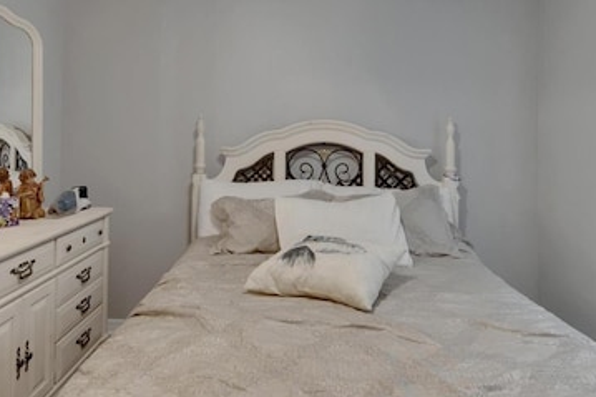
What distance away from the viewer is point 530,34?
3234mm

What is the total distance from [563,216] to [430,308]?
163 cm

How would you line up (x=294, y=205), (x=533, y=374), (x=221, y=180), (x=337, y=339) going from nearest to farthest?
(x=533, y=374) → (x=337, y=339) → (x=294, y=205) → (x=221, y=180)

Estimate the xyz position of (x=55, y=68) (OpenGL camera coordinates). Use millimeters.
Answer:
(-1520, 816, -3236)

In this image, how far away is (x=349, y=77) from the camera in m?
3.28

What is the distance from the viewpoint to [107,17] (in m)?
3.28

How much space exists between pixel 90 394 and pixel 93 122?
2470 millimetres

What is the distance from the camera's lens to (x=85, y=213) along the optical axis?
283cm

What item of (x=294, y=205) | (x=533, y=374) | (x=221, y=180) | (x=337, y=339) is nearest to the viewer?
(x=533, y=374)

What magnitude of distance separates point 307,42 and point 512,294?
1.98m

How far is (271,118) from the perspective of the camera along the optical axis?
3.31m

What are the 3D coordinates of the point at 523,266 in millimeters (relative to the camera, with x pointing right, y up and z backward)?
(1438, -427, -3364)

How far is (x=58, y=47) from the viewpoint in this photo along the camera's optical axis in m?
3.25

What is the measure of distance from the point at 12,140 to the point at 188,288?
1.40 metres

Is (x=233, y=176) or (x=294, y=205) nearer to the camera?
(x=294, y=205)

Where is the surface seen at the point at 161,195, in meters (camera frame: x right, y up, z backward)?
(-0.87, 0.03, -3.35)

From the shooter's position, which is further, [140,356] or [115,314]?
[115,314]

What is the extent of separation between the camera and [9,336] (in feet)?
6.69

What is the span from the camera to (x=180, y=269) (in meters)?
2.35

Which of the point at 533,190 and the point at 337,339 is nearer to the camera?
the point at 337,339

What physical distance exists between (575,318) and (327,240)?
66.9 inches

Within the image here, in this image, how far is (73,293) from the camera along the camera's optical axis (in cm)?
259

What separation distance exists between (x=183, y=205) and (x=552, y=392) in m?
2.52
